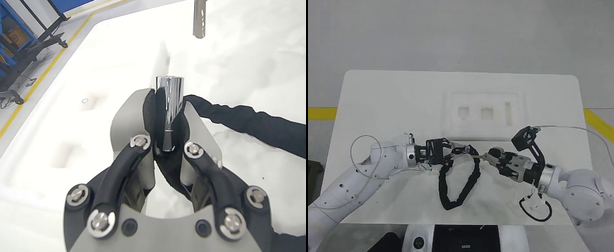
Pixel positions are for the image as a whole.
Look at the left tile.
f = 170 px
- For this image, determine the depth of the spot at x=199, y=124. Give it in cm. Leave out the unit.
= 10.1
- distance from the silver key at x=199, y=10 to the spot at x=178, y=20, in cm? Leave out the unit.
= 36.7
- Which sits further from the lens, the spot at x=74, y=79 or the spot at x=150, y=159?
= spot at x=74, y=79
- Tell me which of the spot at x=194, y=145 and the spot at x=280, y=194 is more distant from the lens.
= spot at x=280, y=194
